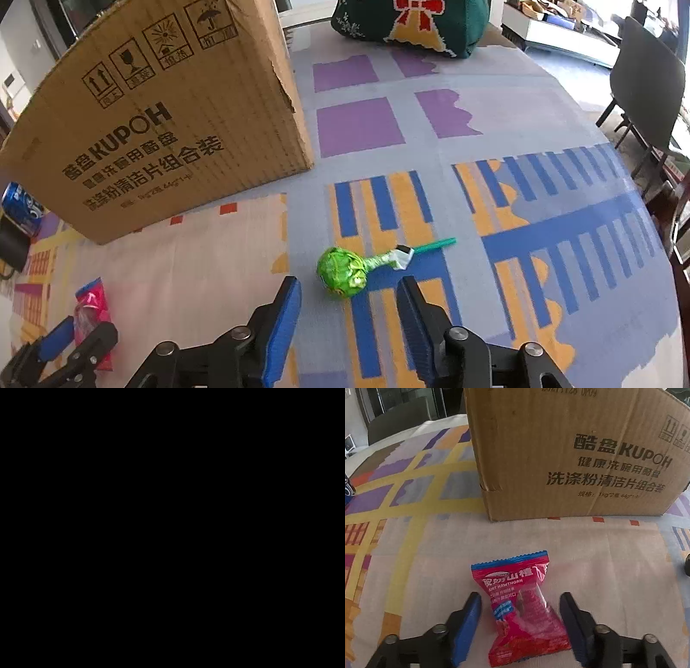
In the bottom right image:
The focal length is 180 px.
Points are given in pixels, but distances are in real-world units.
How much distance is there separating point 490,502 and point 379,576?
5.55 inches

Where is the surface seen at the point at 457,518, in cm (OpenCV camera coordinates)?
(-6.3, -1.1, 17.7)

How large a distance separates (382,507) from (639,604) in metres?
0.338

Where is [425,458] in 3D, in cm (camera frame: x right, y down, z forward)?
(-17.5, -14.0, 28.2)

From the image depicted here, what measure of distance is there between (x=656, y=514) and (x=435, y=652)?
10.12 inches

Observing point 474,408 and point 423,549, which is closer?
point 474,408

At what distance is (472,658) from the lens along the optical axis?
0.095 m

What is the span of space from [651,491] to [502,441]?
0.152m

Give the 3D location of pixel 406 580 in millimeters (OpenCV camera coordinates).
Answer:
(-105, 46, 134)

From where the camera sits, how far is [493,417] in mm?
86

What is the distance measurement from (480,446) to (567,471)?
0.212 feet

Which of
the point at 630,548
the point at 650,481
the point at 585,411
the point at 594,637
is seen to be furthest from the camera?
the point at 630,548

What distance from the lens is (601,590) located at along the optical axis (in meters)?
0.126

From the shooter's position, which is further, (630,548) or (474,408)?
(630,548)

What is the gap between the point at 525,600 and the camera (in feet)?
0.333

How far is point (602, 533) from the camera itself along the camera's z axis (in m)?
0.161

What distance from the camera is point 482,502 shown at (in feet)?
0.624

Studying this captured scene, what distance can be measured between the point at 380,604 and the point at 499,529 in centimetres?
14.2

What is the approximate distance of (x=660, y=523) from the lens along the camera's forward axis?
0.173 metres

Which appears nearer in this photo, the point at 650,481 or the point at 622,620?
the point at 622,620

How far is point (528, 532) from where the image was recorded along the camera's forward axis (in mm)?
163

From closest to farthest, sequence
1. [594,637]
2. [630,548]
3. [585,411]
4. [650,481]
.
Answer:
[594,637]
[585,411]
[650,481]
[630,548]

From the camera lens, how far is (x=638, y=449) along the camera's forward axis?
0.101 m
